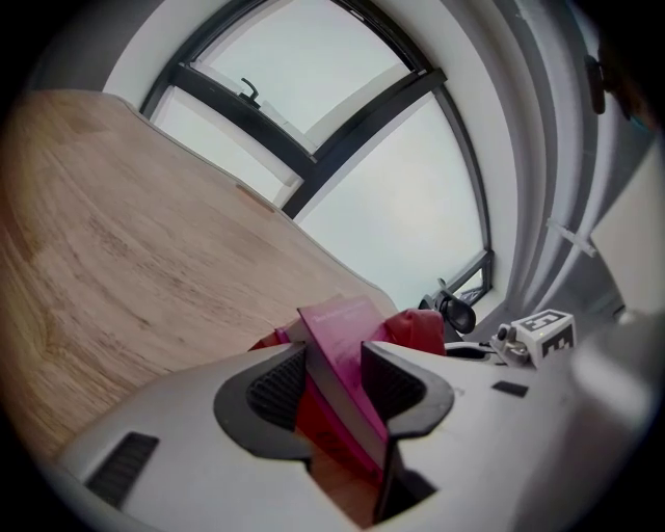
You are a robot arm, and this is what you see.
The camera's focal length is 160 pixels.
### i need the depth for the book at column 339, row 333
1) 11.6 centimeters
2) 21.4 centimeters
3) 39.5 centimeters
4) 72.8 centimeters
1) 11.6 centimeters

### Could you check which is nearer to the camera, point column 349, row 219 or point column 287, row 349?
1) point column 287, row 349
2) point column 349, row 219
1) point column 287, row 349

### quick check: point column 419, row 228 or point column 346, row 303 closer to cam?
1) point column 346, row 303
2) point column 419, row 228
1) point column 346, row 303

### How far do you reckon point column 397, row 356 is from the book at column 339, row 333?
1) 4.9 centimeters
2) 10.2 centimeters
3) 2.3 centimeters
1) 4.9 centimeters

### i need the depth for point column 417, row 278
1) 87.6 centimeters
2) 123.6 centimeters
2) 123.6 centimeters

